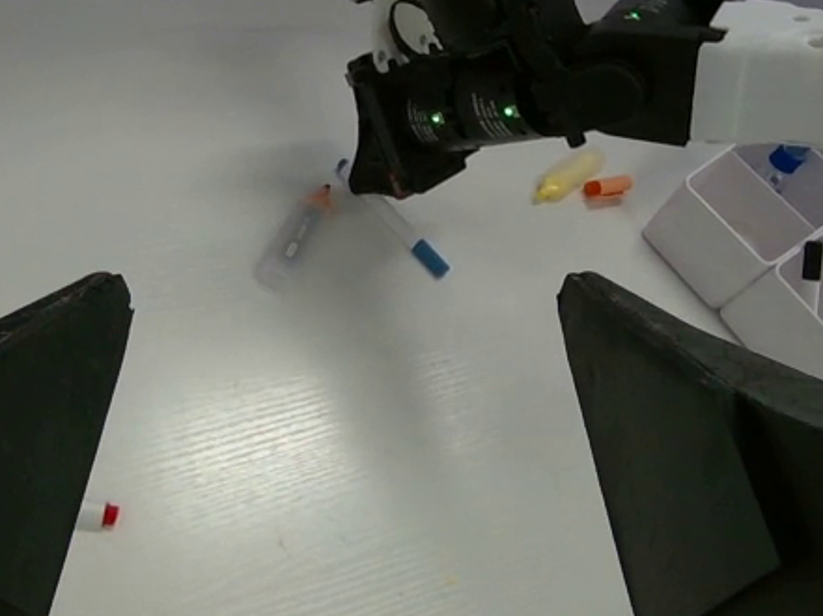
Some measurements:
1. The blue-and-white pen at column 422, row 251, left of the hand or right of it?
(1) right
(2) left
1
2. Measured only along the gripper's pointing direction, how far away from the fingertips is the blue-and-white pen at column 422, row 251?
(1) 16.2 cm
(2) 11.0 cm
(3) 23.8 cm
3
